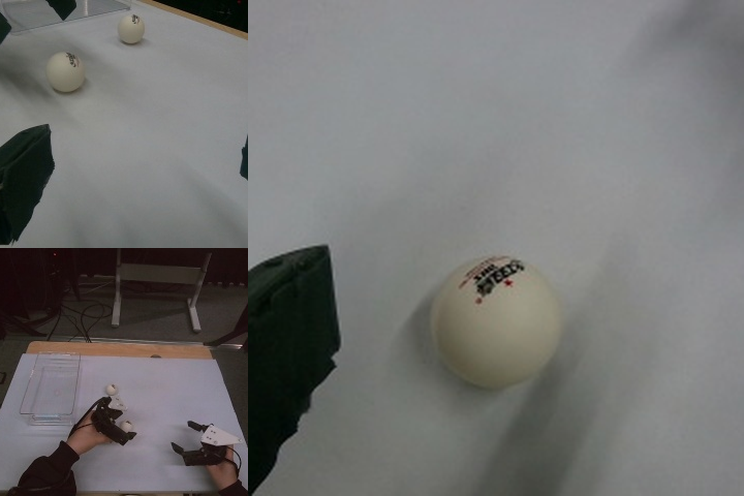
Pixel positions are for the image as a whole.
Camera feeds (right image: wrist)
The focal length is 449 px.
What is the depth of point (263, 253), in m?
0.160
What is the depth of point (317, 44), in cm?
20.5
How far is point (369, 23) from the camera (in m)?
0.214
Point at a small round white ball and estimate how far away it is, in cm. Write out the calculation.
Pixel: (494, 320)
Edge pixels: (438, 347), (556, 296)
Span in the image = √((556 − 438)² + (347 − 296)²) = 129 px
Real span ≈ 3.7 cm
Depth = focal length × real span / span in the image = 449 × 3.7 / 129 = 12.9 cm
